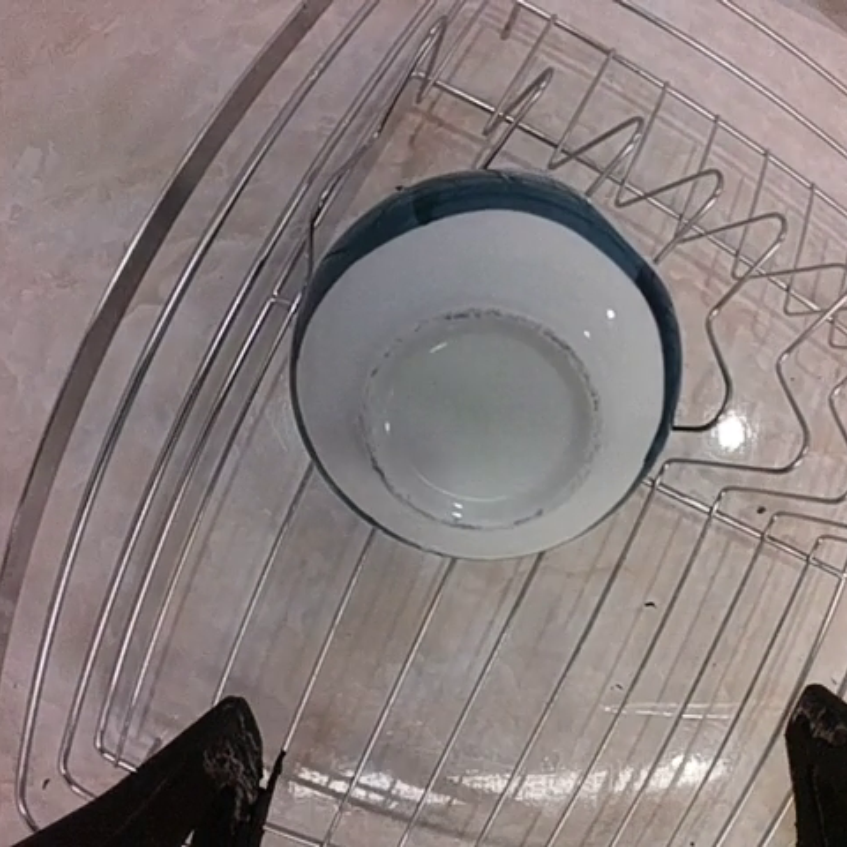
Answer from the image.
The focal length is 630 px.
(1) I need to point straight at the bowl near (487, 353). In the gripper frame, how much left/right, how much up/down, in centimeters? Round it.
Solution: 1 cm left, 4 cm up.
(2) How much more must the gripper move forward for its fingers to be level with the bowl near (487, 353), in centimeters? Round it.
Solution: 7 cm.
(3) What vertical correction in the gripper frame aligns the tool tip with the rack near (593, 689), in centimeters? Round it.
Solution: 13 cm down.
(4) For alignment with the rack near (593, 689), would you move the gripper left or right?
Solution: Right.
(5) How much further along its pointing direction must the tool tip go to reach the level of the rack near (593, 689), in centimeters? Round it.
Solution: 12 cm.
